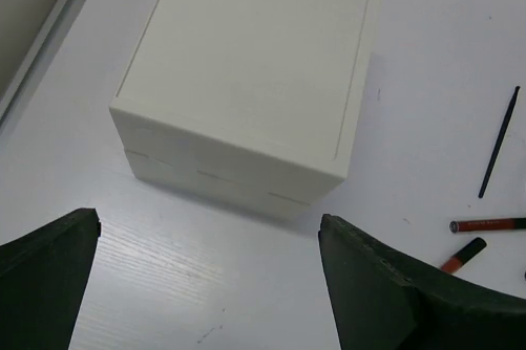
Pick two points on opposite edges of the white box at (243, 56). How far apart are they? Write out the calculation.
Real size ≈ 16.4 cm
Opposite edges: (143, 37), (364, 80)
Apparent size = sqrt((364 - 143)^2 + (80 - 37)^2) = 225 px
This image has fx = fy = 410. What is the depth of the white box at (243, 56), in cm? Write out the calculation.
Depth = focal length * real size / apparent size = 410 * 16.4 / 225 = 29.9 cm
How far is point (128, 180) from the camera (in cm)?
42.8
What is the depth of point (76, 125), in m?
0.441
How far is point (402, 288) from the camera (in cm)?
8.1
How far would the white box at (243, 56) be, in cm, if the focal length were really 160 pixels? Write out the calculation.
Depth = focal length * real size / apparent size = 160 * 16.4 / 225 = 11.7 cm
